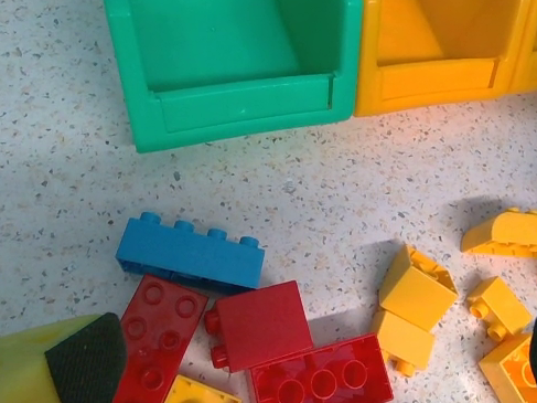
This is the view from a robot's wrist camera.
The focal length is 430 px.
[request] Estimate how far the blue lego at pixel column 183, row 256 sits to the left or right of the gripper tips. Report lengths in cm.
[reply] Left by 6.5 cm.
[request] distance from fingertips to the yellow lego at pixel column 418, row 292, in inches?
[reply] 5.7 in.
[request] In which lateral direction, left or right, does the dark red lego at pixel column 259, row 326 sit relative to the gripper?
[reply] Left.
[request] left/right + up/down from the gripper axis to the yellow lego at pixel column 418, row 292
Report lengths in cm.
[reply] Right by 4.8 cm / down by 8.2 cm.
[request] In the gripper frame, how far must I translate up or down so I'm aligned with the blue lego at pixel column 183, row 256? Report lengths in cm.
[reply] Down by 4.5 cm.
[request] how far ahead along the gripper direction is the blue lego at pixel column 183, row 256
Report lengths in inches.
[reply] 3.5 in.
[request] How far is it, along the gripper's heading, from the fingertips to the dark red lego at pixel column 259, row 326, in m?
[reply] 0.073 m.
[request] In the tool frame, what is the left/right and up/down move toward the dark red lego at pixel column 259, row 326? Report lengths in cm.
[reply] Left by 3.0 cm / down by 7.1 cm.
